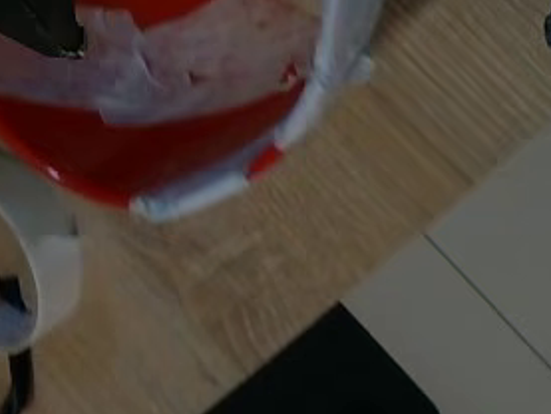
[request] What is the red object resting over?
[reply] A wood-grain surface
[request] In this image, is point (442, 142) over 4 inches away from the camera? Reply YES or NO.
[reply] YES
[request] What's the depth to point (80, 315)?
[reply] ~16.4 inches
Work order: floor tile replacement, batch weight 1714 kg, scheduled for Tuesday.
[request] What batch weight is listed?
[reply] The listed batch weight is 1714 kg.
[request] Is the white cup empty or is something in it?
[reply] Something is in it
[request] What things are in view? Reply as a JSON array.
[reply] ["red object with whitish tape", "white cup", "wooden surface", "black flat object", "pale tiles"]
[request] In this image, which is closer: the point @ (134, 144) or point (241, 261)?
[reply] the point @ (134, 144)
